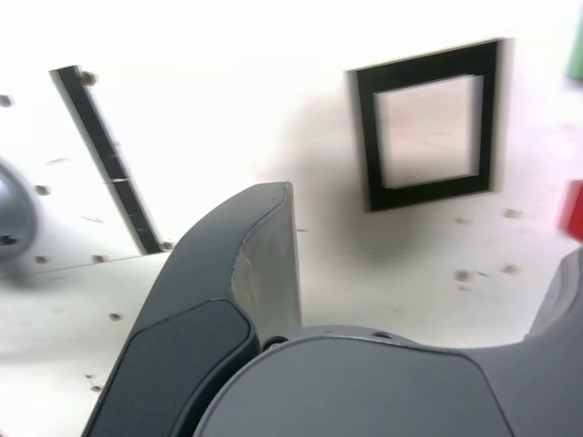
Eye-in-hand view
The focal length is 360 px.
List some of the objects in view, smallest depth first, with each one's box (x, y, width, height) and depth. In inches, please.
black square frame: [349, 39, 154, 172]; 8.8 in
black strip: [50, 66, 112, 188]; 9.5 in
red block: [560, 180, 23, 62]; 11.0 in

